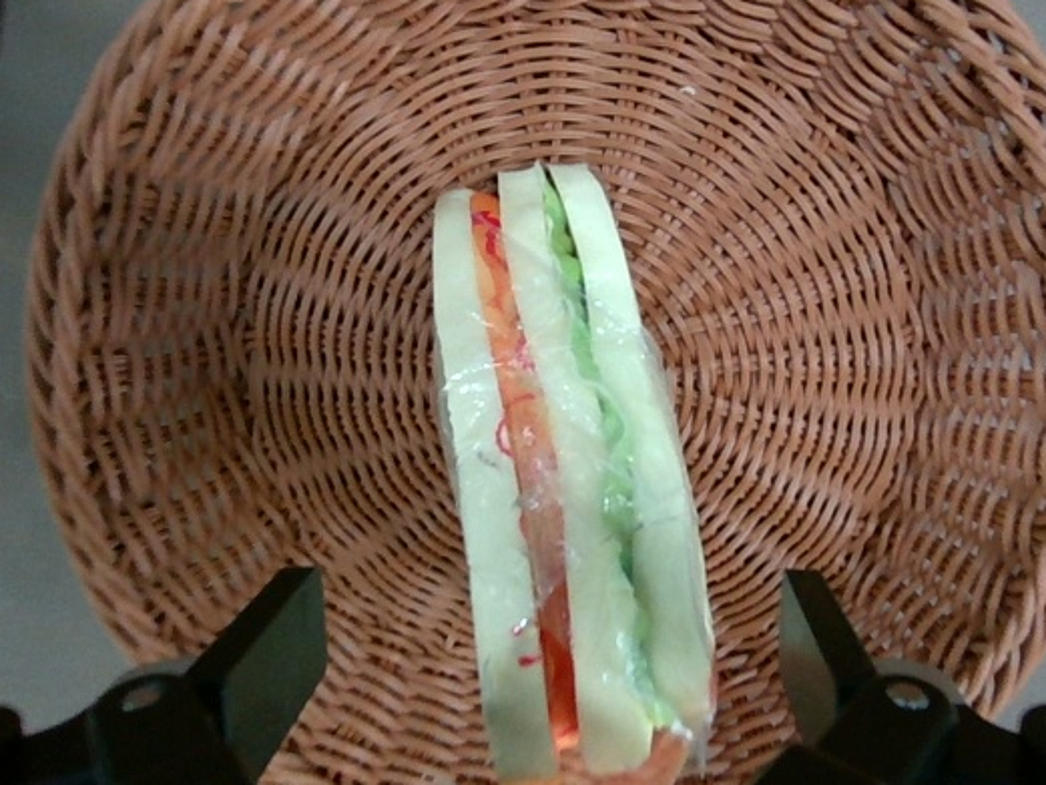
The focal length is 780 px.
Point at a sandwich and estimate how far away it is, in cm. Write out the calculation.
Position in the image: (563, 448)
Endpoints: (459, 503), (686, 470)
Size in pixels = sqrt((686 - 459)^2 + (503 - 470)^2) = 229 px
Physical size: about 5.0 cm
Distance from the camera = focal length * physical size / size in pixels = 780 * 5.0 / 229 = 17.0 cm
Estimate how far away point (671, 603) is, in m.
0.154
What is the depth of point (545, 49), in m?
0.228
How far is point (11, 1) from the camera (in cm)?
24.4
